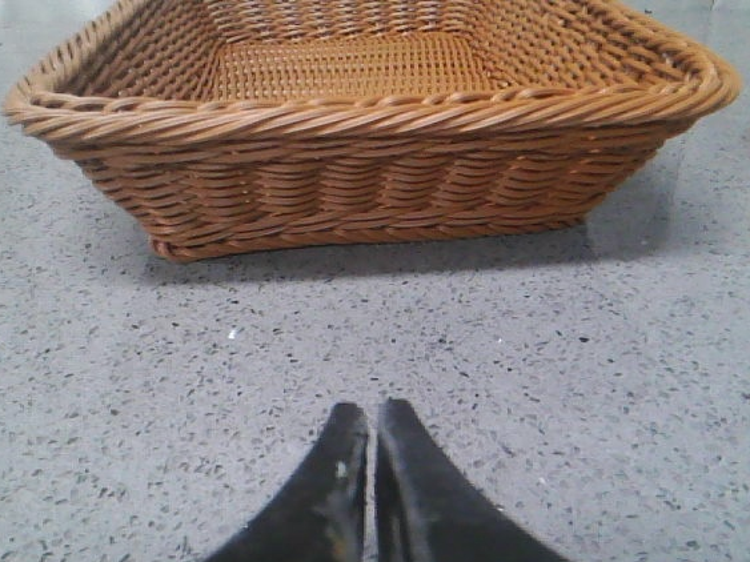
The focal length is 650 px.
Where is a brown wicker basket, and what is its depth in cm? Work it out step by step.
Pixel: (368, 160)
Edges: (24, 130), (685, 130)
Apparent size = 685 − 24 = 661 px
True size ≈ 20.4 cm
Depth = focal length × true size / apparent size = 650 × 20.4 / 661 = 20.1 cm
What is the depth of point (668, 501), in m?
0.160
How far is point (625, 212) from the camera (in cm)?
28.0
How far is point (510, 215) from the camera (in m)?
0.248
